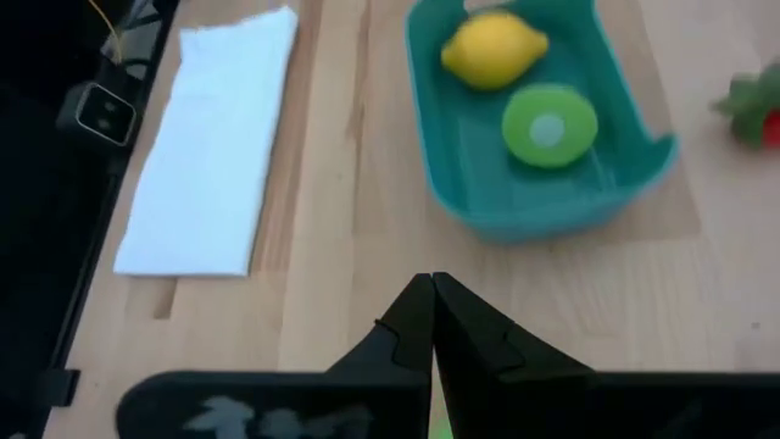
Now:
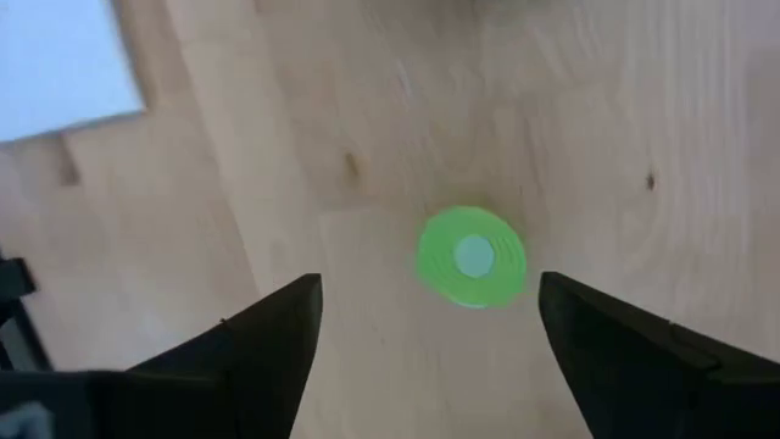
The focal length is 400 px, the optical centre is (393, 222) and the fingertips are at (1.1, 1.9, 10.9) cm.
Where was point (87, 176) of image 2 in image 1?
[174, 315]
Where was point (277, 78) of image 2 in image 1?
[353, 280]
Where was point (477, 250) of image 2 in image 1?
out of view
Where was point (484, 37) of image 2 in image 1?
[514, 287]
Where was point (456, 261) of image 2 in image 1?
out of view
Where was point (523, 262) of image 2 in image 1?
out of view
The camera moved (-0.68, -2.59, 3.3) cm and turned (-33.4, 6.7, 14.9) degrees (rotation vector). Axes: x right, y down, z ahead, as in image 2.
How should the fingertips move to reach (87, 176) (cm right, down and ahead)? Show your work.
Same point in image 1: (174, 315)
Lens distortion: small
Without the rotation = (174, 315) rotated by (33.4, -6.7, -14.9) degrees = (112, 141)
Parallax in y = 141 - 176 = -35 px
Pixels from centre = 141 - 222 = -81 px
Depth = (focal length * move down - pixels from centre * move ahead) / parallax = (400 * (-2.59) - (-81) * 3.3) / (-35) = (-1036 - (-267.3)) / (-35) = -768.7 / (-35) = 22.0 cm
Right of the camera ~ -17.0 cm
Down from the camera ~ -2.6 cm
From the fingertips = (right, down, depth) - fingertips = (-17.0, -2.6, 22.0) - (1.1, 1.9, 10.9) = (-18.1, -4.5, 11.1) cm
Would the fingertips close on that exact spot? no
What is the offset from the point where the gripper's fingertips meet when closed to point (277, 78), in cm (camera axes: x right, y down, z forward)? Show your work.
Same point in image 1: (353, 280)
Lens distortion: small
Without the rotation = (353, 280) rotated by (33.4, -6.7, -14.9) degrees = (284, 52)
Parallax in y = 52 - 78 = -26 px
Pixels from centre = 52 - 222 = -170 px
Depth = (focal length * move down - pixels from centre * move ahead) / parallax = (400 * (-2.59) - (-170) * 3.3) / (-26) = (-1036 - (-561)) / (-26) = -475 / (-26) = 18.3 cm
Right of the camera = (x - centre x) * depth / focal length = (277 - 393) * 18.3 / 400 = -5.3 cm
Down from the camera = (y - centre y) * depth / focal length = (78 - 222) * 18.3 / 400 = -6.6 cm
From the fingertips = (right, down, depth) - fingertips = (-5.3, -6.6, 18.3) - (1.1, 1.9, 10.9) = (-6.4, -8.5, 7.4) cm
Would the fingertips close on that exact spot? no
